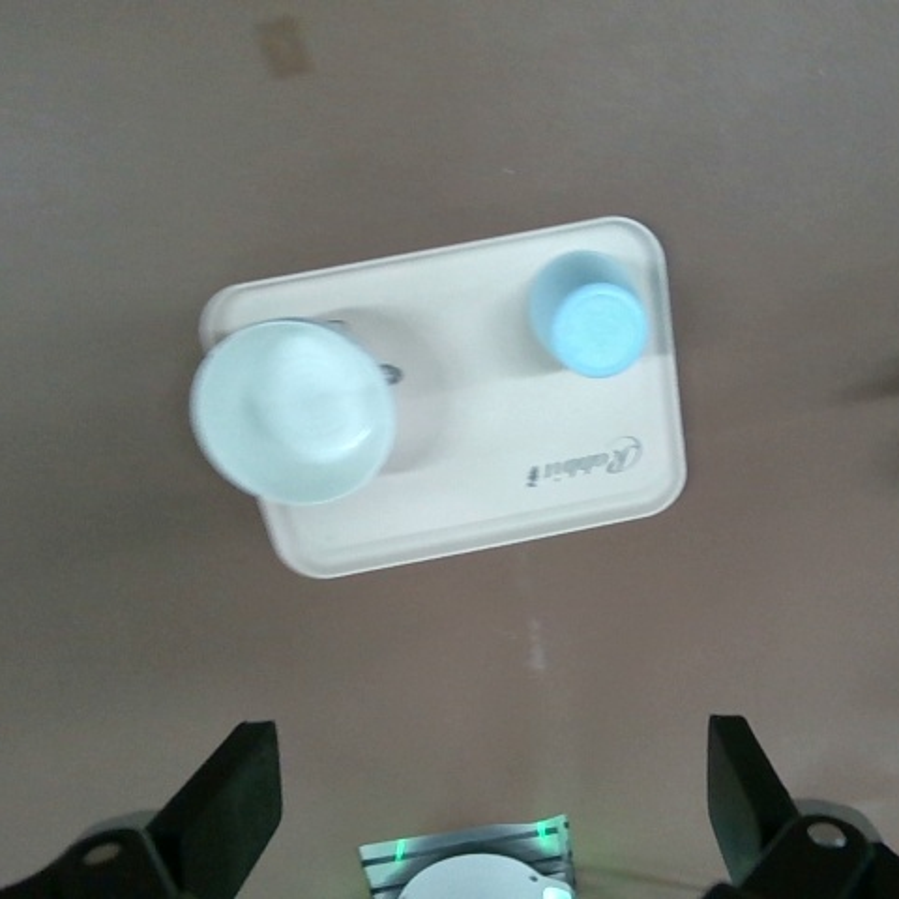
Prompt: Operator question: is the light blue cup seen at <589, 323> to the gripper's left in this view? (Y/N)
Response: N

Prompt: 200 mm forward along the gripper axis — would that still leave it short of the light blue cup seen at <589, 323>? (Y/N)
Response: Y

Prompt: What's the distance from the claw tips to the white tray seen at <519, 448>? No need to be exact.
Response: approximately 374 mm

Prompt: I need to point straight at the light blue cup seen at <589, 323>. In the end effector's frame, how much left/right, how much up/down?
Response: right by 36 mm, up by 117 mm

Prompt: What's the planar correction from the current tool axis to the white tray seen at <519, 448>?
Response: left by 8 mm, up by 37 mm

